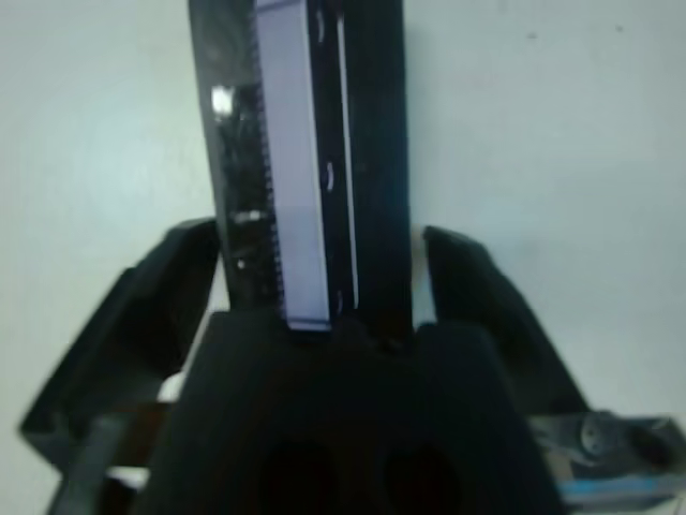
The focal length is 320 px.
the spot at (608, 274) depth = 4.8 inches
the spot at (343, 122)-the spot at (422, 180) closer to camera = the spot at (343, 122)
Euclidean the spot at (48, 56)–the spot at (608, 274) = 8.7 inches
straight-line distance the spot at (343, 122) to the spot at (194, 107) = 2.3 inches
